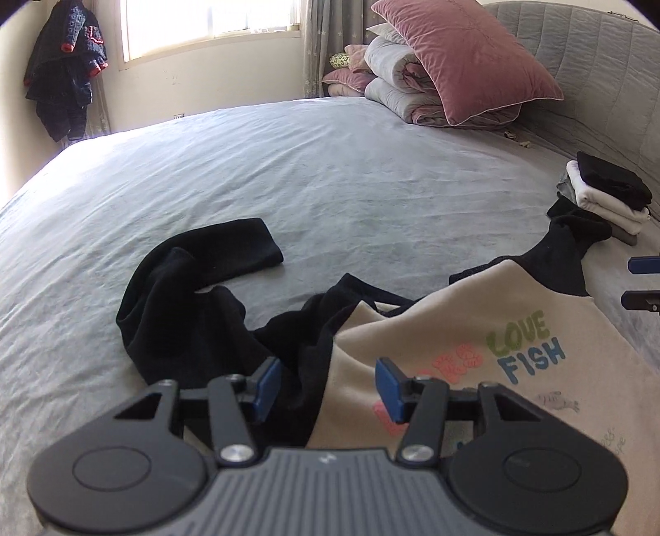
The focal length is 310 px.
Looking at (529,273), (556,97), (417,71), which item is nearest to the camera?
(529,273)

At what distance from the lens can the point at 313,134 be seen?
0.732 m

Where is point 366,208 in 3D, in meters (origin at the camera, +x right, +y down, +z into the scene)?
(0.054, -0.115, 0.418)

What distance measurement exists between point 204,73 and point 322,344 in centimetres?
247.0

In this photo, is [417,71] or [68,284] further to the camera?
[417,71]

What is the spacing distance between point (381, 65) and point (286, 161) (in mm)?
731

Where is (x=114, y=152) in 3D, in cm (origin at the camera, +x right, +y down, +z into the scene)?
(-73.7, -47.6, 79.7)

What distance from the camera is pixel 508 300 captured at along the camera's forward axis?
24.7cm

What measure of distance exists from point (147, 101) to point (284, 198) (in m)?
2.283

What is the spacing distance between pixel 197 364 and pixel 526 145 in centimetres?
108.2

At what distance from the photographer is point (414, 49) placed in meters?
0.741

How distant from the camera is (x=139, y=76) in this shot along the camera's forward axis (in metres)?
1.586

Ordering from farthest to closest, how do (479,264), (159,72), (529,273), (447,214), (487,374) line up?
(159,72)
(447,214)
(479,264)
(529,273)
(487,374)

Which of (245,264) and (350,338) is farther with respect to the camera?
(245,264)

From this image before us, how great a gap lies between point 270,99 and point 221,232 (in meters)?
2.258

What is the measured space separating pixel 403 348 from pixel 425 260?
143 mm

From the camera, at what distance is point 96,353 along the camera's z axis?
0.734ft

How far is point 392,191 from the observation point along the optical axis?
0.466m

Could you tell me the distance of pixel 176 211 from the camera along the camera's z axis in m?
0.420

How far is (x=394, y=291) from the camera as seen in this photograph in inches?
11.45

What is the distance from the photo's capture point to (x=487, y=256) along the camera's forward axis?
0.341 metres

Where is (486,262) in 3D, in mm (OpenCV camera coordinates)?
(189, -34, 333)
